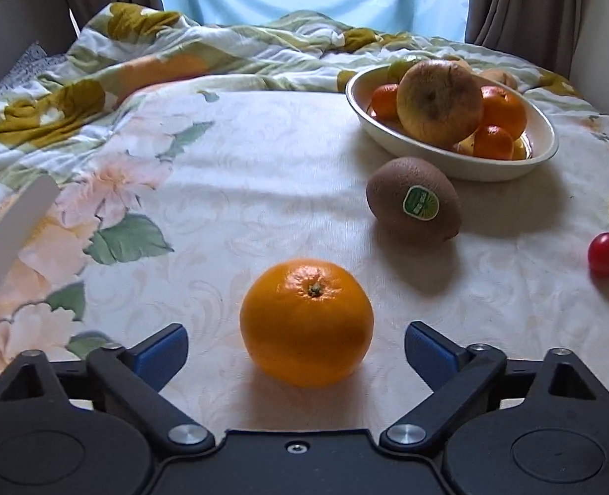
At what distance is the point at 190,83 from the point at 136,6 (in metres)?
0.525

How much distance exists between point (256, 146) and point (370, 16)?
4.460 feet

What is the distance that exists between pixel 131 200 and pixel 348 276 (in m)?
0.191

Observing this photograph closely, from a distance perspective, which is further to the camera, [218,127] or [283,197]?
[218,127]

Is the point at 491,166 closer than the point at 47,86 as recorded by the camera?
Yes

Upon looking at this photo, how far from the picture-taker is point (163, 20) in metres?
0.863

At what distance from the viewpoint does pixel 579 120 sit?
1.205 feet

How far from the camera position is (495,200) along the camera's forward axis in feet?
0.821

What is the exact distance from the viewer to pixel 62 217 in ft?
0.805

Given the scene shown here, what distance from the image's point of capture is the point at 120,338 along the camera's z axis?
0.592ft

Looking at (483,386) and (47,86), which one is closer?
(483,386)

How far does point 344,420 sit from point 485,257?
13.4 centimetres

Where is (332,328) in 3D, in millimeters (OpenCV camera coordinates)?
(11, 30, 137)

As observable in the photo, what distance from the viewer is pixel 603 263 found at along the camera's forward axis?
190 millimetres

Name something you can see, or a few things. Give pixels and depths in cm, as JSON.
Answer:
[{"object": "bowl", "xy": [486, 167], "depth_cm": 22.9}]

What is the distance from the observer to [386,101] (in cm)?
30.2

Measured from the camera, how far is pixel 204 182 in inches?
10.60

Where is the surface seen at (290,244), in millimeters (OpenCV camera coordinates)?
(-9, -2, 226)
